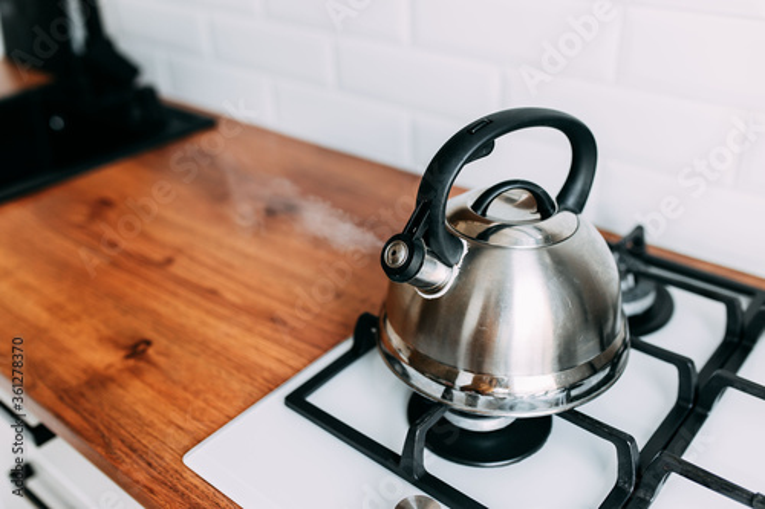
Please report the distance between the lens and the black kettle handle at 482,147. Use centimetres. approximately 84.2 centimetres
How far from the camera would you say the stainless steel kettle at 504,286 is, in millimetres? approximately 845 millimetres
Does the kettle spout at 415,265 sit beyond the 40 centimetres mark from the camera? yes
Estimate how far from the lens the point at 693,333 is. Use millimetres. approximately 1050 millimetres
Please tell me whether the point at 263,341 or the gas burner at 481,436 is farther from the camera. the point at 263,341
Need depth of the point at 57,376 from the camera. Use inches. approximately 40.3 inches
